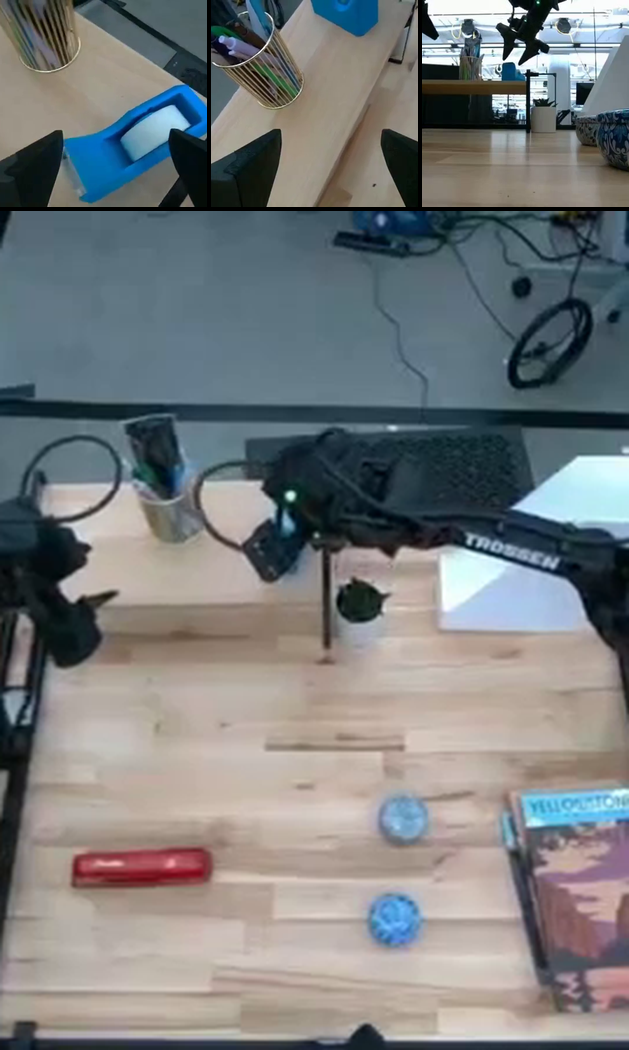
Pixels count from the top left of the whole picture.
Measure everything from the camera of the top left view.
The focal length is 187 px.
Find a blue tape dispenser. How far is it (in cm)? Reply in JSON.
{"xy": [143, 141], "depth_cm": 12.7}
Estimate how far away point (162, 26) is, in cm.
157.1
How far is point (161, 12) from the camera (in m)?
1.64
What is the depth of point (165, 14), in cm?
163.3
